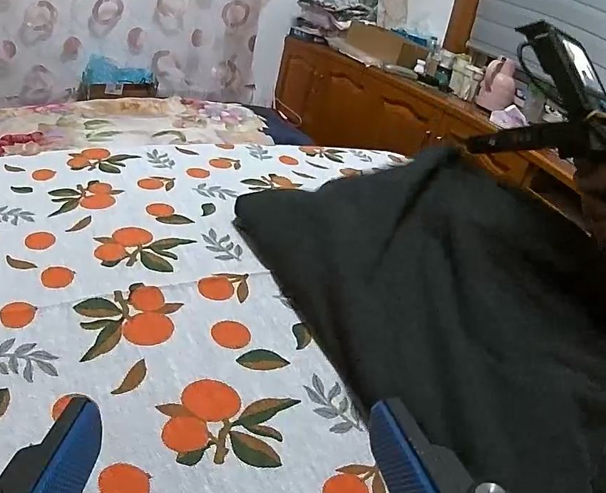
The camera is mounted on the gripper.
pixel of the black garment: (453,315)
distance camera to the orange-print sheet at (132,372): 182 mm
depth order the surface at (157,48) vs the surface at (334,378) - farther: the surface at (157,48)
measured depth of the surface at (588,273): 310 mm
